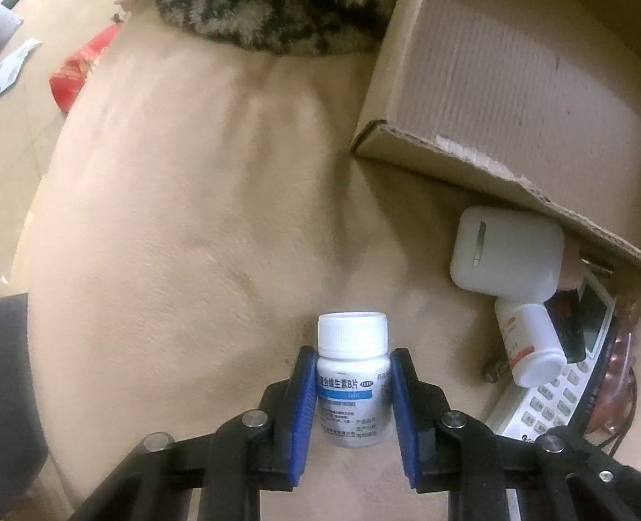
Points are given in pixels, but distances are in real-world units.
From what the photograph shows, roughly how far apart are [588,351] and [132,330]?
232 millimetres

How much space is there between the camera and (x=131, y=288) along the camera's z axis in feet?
0.431

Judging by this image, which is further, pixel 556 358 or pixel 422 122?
pixel 422 122

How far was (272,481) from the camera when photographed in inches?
2.60

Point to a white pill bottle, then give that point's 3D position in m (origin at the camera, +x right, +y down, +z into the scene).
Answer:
(353,382), at (0.010, 0.040, 0.103)

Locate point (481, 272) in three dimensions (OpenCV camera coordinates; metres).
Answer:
(0.067, 0.005, 0.127)

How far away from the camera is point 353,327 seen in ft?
0.355

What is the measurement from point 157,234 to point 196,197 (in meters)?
0.024

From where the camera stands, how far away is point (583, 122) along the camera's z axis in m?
0.140

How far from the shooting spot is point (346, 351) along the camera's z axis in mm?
106

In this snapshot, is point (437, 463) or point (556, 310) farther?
point (556, 310)

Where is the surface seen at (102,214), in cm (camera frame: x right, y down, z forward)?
(-10.8, -2.3, 13.6)

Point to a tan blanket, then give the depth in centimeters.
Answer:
[186, 205], 13.9 centimeters

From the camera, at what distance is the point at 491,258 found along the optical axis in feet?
0.408

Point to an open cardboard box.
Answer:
[561, 82]

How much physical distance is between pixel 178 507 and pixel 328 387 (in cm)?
6.3

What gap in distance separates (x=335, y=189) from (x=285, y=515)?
0.152m

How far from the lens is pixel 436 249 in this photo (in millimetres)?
142

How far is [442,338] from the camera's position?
13.7 cm
